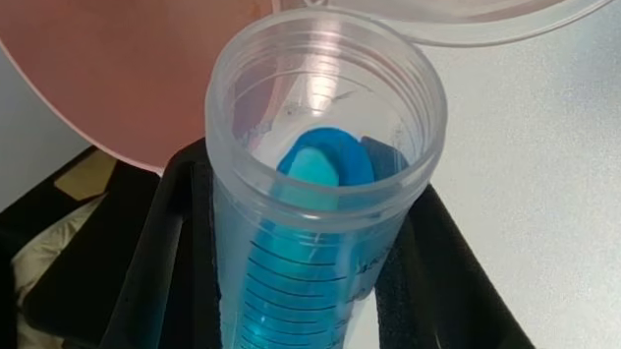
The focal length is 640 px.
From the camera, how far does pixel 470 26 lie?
113mm

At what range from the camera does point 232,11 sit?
0.864ft

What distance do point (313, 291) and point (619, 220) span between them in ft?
0.580

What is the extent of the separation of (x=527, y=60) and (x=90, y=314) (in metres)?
0.702

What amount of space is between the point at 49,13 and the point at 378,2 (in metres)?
0.184

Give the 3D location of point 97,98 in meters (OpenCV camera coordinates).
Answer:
(-0.090, -0.032, 0.258)

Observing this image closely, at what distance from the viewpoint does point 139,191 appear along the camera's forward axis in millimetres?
926

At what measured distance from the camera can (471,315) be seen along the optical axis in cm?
9.0

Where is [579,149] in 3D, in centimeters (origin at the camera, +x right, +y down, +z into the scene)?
(9.4, -0.9, 23.7)

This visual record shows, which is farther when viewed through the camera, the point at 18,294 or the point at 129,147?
the point at 18,294

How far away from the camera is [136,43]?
27.1 cm

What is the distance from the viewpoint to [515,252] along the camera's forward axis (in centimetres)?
27.8

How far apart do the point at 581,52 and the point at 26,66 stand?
208 mm

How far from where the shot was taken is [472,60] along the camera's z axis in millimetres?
239

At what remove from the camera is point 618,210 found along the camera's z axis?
0.794 feet

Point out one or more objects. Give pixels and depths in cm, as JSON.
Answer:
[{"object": "pink bowl", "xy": [107, 49], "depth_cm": 26.7}]

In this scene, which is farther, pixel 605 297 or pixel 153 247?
pixel 605 297

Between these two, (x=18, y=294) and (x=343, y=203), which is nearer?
(x=343, y=203)
